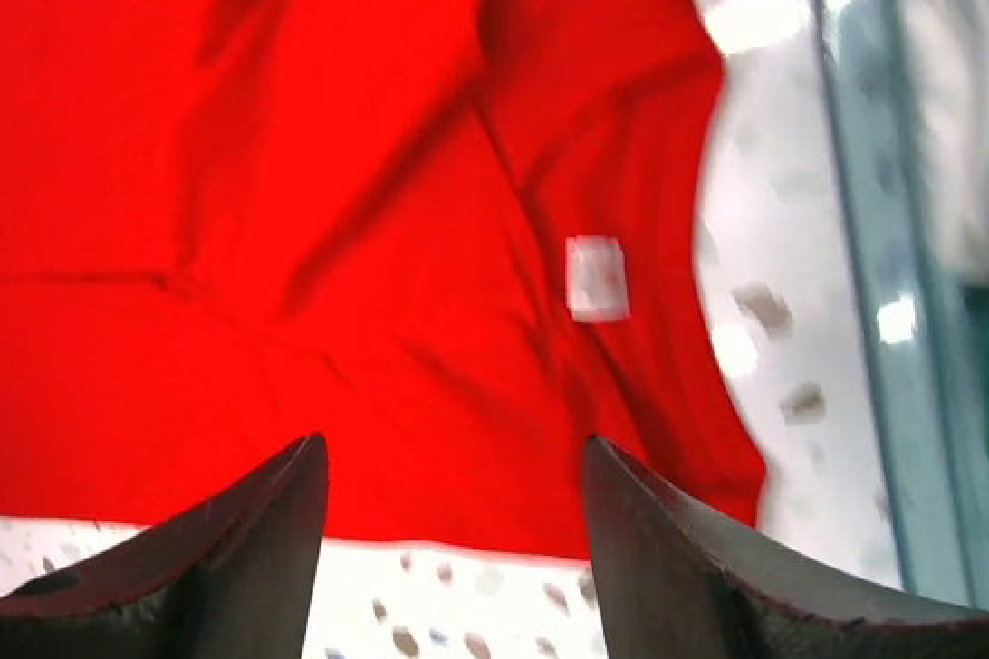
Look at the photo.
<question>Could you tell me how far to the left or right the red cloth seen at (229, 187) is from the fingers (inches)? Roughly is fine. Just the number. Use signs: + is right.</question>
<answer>-4</answer>
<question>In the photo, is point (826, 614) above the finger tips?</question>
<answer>no</answer>
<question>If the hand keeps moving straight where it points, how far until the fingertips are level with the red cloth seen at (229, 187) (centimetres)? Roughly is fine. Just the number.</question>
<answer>18</answer>
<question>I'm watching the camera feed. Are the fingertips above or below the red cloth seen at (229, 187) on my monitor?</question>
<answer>below</answer>
